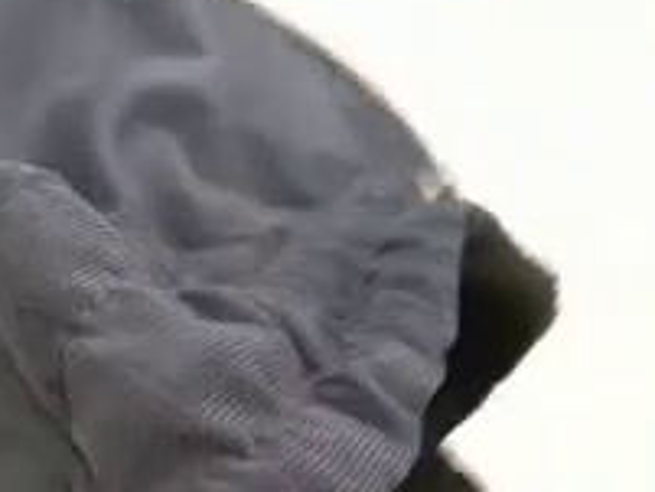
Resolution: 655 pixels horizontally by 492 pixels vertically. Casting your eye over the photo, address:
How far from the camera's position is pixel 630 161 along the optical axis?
384mm

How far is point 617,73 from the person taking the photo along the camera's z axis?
1.310ft

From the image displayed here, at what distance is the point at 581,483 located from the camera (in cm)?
32.7

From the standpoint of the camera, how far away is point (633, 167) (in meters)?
0.383

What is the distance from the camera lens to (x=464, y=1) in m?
0.397

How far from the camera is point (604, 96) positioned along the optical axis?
394 millimetres

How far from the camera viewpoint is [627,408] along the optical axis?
342mm

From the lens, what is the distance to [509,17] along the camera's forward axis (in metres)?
0.398
